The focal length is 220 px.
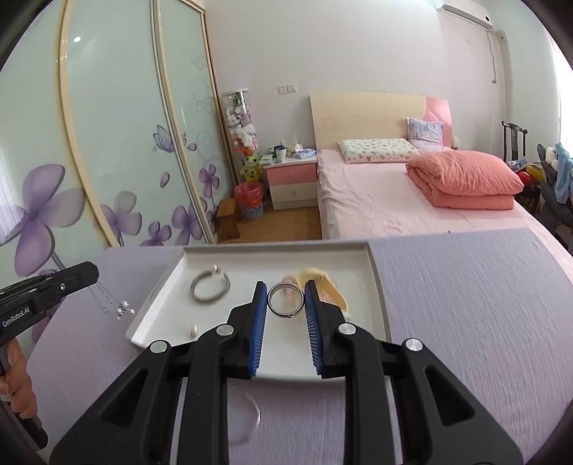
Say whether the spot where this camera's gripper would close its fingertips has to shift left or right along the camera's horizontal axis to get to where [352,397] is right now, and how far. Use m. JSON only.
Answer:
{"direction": "right", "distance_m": 0.016}

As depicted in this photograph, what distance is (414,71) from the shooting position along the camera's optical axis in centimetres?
146.5

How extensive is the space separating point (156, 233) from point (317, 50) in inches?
79.49

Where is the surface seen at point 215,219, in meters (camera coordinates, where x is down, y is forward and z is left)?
(-0.104, 1.794, 0.590)

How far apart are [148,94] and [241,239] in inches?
51.30

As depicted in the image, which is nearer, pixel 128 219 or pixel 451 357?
pixel 451 357

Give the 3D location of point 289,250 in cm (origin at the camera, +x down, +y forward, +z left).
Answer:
(3.0, 35.0, -0.5)

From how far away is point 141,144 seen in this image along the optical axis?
0.957m

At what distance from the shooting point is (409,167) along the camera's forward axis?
51.82 inches

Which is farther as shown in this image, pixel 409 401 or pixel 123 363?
pixel 123 363

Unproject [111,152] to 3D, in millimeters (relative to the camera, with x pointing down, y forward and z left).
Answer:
(-374, 748, 822)

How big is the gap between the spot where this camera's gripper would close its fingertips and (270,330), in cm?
15.2

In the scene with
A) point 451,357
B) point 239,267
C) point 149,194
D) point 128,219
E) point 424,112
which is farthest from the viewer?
point 424,112

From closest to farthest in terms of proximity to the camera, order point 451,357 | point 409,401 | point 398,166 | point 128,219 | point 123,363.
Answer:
1. point 409,401
2. point 451,357
3. point 123,363
4. point 128,219
5. point 398,166

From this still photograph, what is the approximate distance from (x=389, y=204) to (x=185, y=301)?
1.057 metres

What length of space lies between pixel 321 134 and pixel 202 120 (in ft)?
3.527

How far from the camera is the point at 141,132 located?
947 mm

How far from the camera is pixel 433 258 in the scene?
30.7 cm

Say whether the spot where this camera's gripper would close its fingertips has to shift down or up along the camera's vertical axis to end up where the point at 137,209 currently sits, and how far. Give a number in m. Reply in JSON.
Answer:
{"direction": "up", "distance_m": 0.156}

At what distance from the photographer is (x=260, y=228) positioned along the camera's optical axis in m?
1.866

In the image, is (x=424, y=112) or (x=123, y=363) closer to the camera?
(x=123, y=363)

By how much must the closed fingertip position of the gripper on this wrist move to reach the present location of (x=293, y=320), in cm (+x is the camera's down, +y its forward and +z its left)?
(7.4, 13.2, -0.8)

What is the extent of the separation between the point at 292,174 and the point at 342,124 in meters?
0.683

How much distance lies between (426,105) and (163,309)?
2.464 m

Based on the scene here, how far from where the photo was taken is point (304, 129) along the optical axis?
1.959 meters

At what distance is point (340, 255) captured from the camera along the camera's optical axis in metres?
0.334

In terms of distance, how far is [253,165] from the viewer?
1986 millimetres
